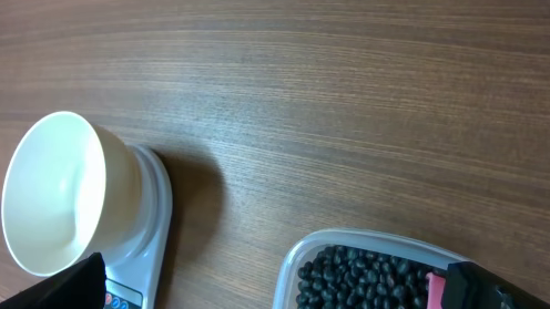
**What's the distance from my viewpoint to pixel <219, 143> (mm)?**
Approximately 407 mm

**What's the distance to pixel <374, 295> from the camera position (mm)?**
Approximately 259 mm

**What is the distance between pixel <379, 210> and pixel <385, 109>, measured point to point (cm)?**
Approximately 9.3 cm

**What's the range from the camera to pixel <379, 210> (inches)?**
Approximately 12.5 in

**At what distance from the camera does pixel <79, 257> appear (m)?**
Approximately 0.335 m

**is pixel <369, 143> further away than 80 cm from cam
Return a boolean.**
False

